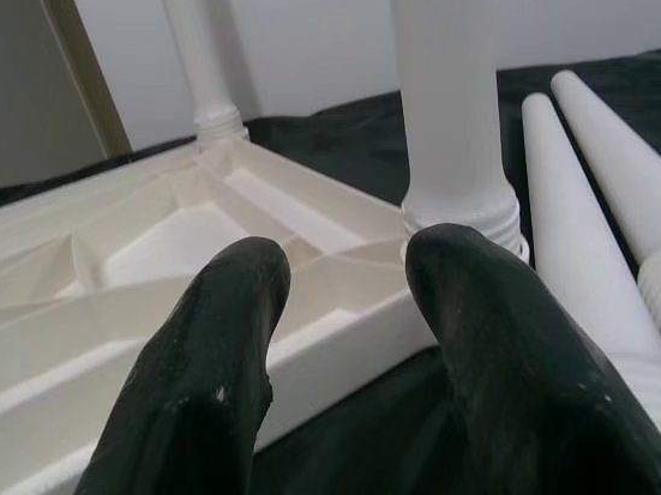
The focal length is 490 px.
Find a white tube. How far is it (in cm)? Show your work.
Pixel: (216, 116)
Edges: (172, 33), (209, 22)
Size in pixels = √((209 − 172)² + (33 − 22)²) = 39 px
Physical size ≈ 4.1 cm
Distance from the camera = focal length × physical size ÷ size in pixels = 490 × 4.1 ÷ 39 = 51.5 cm
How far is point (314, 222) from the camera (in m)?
0.291
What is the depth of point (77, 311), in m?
0.237
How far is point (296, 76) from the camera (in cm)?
51.9
